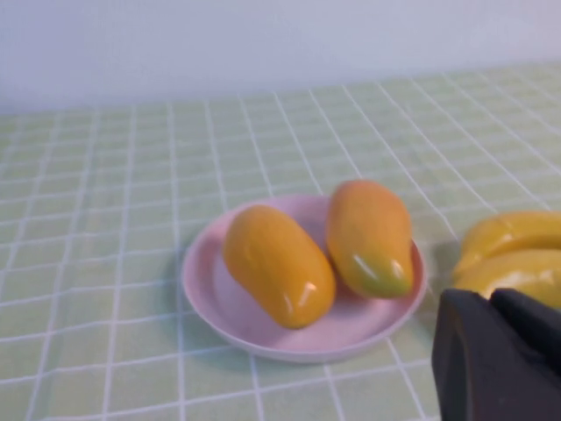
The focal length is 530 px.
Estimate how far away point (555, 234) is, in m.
0.41
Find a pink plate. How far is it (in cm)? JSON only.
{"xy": [357, 322], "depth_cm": 38.3}
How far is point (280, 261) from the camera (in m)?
0.36
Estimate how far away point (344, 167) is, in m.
0.57
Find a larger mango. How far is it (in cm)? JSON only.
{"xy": [272, 256], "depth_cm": 36.8}
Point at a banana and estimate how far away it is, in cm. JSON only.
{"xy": [530, 271], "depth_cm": 37.0}
